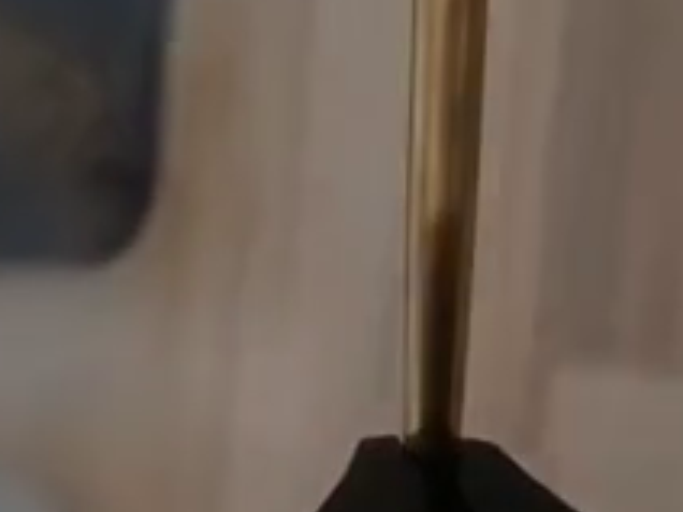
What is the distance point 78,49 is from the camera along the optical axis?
0.767ft

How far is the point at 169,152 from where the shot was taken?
23.5 cm

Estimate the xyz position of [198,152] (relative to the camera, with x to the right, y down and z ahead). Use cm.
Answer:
(-3.1, -2.2, 23.0)

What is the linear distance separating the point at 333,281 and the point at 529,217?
0.043 metres

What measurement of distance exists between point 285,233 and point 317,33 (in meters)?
0.041

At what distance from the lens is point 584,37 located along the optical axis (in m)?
0.179

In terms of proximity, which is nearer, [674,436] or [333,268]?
[674,436]

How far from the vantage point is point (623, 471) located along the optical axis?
0.165 metres

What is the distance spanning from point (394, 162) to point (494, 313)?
0.036 meters

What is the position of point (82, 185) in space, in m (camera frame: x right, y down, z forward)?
(-0.055, -0.015, 0.226)

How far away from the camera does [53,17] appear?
236 millimetres

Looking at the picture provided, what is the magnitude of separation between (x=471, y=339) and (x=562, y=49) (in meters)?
0.052

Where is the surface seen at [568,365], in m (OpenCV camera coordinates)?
(0.038, 0.018, 0.173)

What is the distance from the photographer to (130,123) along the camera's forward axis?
23.3 cm

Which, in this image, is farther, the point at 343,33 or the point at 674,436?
the point at 343,33

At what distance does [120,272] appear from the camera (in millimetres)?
240

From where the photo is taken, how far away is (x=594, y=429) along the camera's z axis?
0.555 ft

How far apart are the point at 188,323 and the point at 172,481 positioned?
3.4 cm

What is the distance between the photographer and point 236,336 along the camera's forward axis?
21.7 cm

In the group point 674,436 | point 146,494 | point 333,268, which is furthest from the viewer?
point 146,494

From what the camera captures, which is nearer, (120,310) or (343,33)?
(343,33)

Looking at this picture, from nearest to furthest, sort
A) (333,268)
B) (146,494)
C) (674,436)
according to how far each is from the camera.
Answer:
(674,436) < (333,268) < (146,494)

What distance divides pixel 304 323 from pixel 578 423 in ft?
0.198
